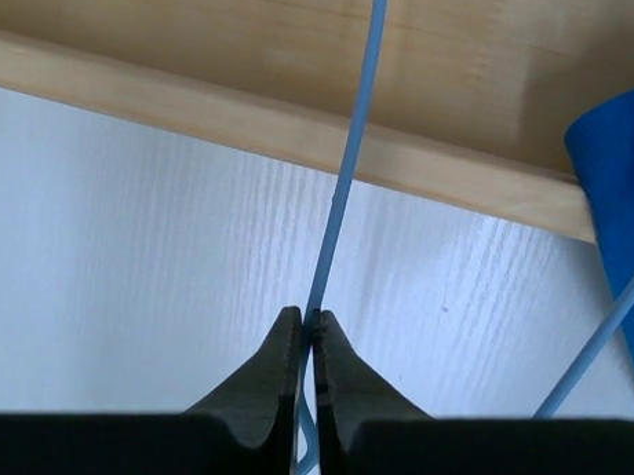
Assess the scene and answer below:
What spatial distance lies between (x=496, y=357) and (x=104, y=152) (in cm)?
20.2

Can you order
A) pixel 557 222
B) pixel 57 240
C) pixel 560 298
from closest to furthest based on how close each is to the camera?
pixel 557 222
pixel 560 298
pixel 57 240

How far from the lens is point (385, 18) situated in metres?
0.211

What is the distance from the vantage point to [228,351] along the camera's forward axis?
26.2cm

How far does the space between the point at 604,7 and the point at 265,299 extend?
0.182 meters

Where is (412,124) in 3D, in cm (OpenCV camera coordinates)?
(3.9, -4.6, 21.9)

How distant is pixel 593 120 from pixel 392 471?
167mm

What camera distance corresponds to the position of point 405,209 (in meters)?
0.233

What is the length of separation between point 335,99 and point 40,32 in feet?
0.424

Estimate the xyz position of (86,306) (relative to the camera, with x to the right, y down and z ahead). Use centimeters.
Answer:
(-11.5, 3.4, 26.6)

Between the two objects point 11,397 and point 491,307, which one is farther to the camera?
point 11,397

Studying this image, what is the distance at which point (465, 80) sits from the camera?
21.3 cm

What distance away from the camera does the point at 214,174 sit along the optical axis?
24.0 cm

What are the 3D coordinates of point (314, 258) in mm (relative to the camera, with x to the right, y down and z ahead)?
(-1, 9, 244)

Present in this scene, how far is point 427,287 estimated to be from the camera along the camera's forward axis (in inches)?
9.45

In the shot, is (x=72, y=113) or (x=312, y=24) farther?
(x=72, y=113)

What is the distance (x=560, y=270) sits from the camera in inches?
9.05

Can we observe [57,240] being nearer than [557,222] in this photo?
No

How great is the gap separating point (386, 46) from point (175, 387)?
191 millimetres

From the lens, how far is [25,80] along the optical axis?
0.612 ft

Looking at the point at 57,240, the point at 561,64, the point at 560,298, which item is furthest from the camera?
the point at 57,240

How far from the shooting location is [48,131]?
0.246 meters

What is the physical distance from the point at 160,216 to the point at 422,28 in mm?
140
